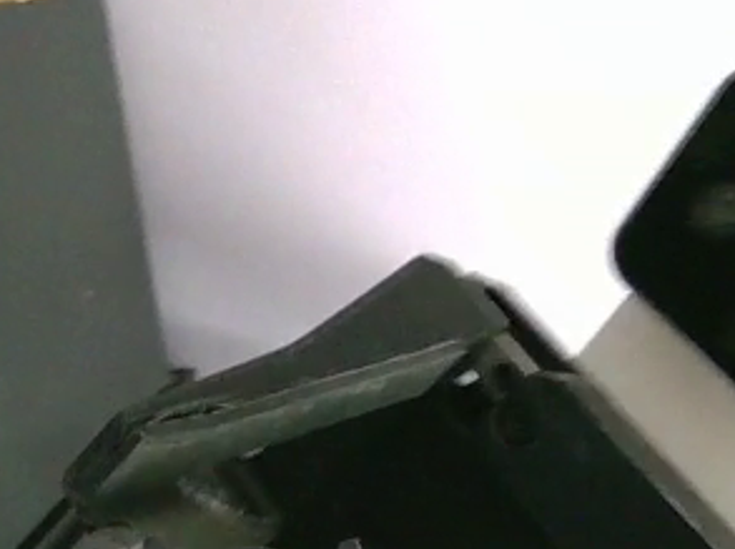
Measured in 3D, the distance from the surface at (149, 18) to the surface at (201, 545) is 0.606m.
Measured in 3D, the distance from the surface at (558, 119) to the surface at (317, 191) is 0.174m.
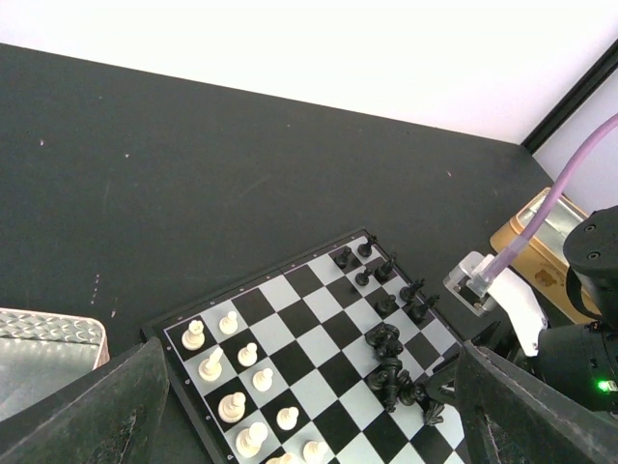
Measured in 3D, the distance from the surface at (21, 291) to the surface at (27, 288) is 0.004m.
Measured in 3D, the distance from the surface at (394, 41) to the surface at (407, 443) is 0.605m.
